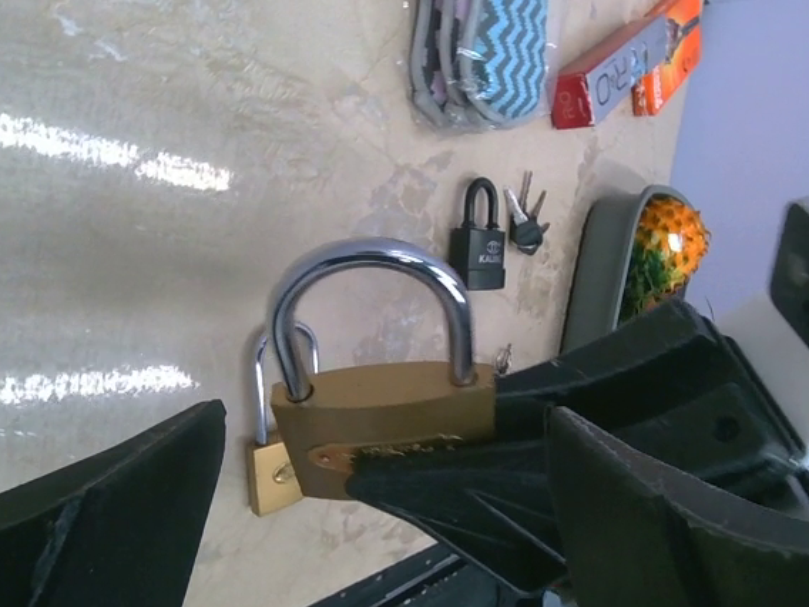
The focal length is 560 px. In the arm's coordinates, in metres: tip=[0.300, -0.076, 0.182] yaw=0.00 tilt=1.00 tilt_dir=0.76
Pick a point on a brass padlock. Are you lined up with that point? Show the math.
Brass padlock: pixel (385, 409)
Going straight down, the gripper lands at: (321, 388)
Error right in the picture ~ 0.010 m
Error up in the picture ~ -0.006 m
Picture right, in the arm's axes = (cos(yaw), sin(yaw)) = (cos(0.00), sin(0.00)) = (1.000, 0.000)
Picture up, in the arm's axes = (-sin(yaw), cos(yaw)) = (0.000, 1.000)
Move = error right * picture right + error up * picture up = 0.010 * (1.000, 0.000) + (-0.006) * (0.000, 1.000) = (0.010, -0.006) m
Target = tip + move = (0.300, -0.076) + (0.010, -0.006) = (0.310, -0.082) m
Length of the move = sqrt(0.010**2 + (-0.006)**2) = 0.012 m
Lined up (within 0.02 m)? 0.012 < 0.02, so yes
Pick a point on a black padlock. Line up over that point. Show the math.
Black padlock: pixel (477, 248)
Going straight down, the gripper lands at: (321, 388)
Error right in the picture ~ 0.257 m
Error up in the picture ~ 0.014 m
Picture right, in the arm's axes = (cos(yaw), sin(yaw)) = (cos(0.00), sin(0.00)) = (1.000, 0.000)
Picture up, in the arm's axes = (-sin(yaw), cos(yaw)) = (0.000, 1.000)
Move = error right * picture right + error up * picture up = 0.257 * (1.000, 0.000) + 0.014 * (0.000, 1.000) = (0.257, 0.014) m
Target = tip + move = (0.300, -0.076) + (0.257, 0.014) = (0.557, -0.062) m
Length of the move = sqrt(0.257**2 + 0.014**2) = 0.257 m
Lined up before the move (within 0.02 m)? 0.257 >= 0.02, so no
